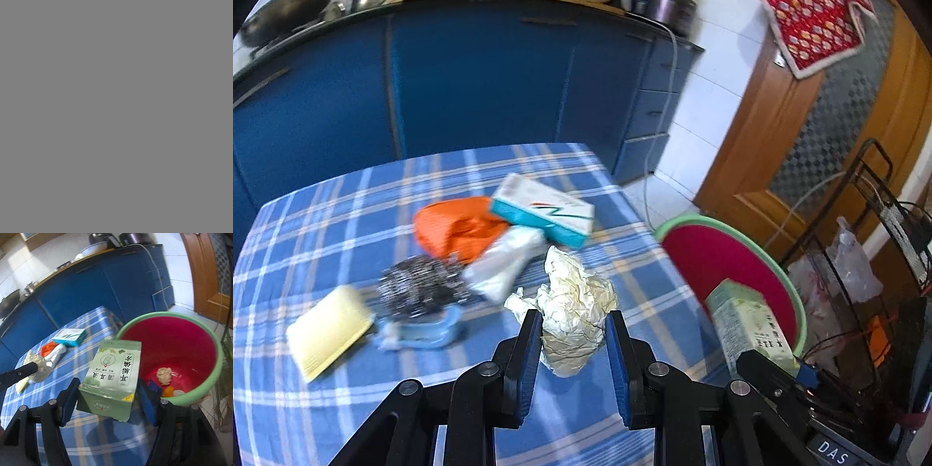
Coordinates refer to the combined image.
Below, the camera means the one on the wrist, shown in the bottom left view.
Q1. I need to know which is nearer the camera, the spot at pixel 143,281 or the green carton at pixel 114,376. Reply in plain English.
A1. It looks like the green carton at pixel 114,376 is nearer.

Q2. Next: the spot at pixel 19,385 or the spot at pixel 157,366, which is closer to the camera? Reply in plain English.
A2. I'd say the spot at pixel 19,385.

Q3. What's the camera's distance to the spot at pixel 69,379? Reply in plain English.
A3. Somewhere near 8.0 inches.

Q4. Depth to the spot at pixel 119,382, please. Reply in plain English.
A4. 3.9 inches or so.

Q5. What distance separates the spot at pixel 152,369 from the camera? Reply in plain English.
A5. Around 16.0 inches.

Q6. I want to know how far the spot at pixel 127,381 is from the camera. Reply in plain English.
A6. About 3.9 inches from the camera.

